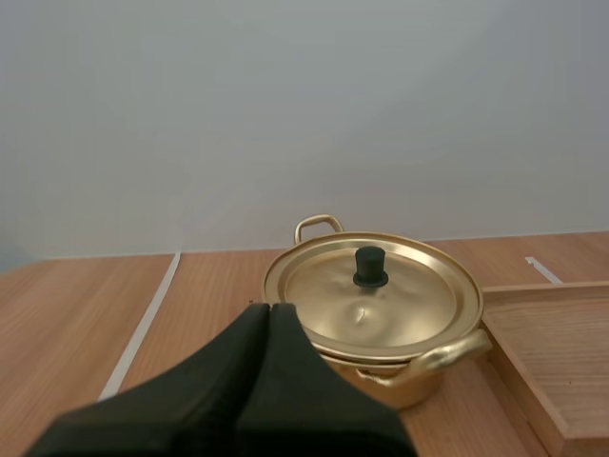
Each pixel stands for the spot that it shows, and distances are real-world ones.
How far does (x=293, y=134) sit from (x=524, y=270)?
1.053ft

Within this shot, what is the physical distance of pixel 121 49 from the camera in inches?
15.39

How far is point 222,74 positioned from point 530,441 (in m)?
0.431

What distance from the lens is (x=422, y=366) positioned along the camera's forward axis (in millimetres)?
208

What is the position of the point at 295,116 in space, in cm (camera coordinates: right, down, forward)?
(-1.8, -12.8, 43.3)

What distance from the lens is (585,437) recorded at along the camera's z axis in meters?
0.226

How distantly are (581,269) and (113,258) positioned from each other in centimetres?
59.4

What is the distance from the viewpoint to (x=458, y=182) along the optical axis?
18.89 inches

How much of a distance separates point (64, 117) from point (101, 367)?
287 mm

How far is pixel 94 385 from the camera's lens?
30.5cm

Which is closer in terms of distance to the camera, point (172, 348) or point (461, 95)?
point (172, 348)

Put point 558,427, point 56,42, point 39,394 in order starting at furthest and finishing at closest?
point 56,42 > point 39,394 > point 558,427

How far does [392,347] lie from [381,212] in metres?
0.283

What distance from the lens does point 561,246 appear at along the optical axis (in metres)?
0.488

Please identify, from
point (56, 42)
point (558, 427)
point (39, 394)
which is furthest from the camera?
point (56, 42)

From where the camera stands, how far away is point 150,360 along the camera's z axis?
329 millimetres

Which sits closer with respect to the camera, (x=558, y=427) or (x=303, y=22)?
(x=558, y=427)

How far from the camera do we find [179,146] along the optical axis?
0.442 meters

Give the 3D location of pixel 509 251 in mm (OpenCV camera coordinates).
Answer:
(259, 34, 480)

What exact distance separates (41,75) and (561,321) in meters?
0.590

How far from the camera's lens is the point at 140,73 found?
1.322ft

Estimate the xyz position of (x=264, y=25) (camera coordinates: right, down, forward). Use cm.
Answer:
(-5.0, -21.2, 38.7)

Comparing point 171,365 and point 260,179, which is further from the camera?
point 260,179
